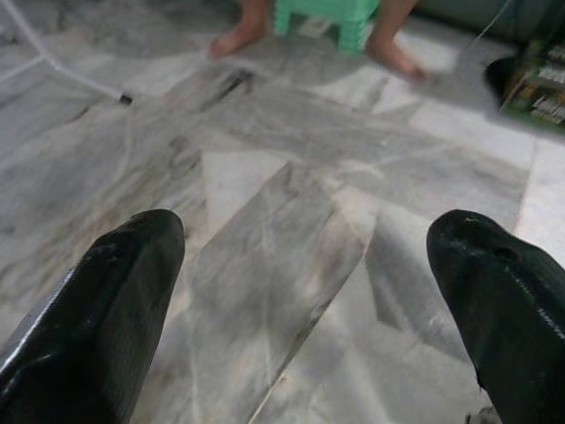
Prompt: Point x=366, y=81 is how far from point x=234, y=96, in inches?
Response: The real-world distance between point x=234, y=96 and point x=366, y=81 is approximately 16.0 inches.

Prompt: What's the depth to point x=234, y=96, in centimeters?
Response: The depth of point x=234, y=96 is 116.7 centimeters.

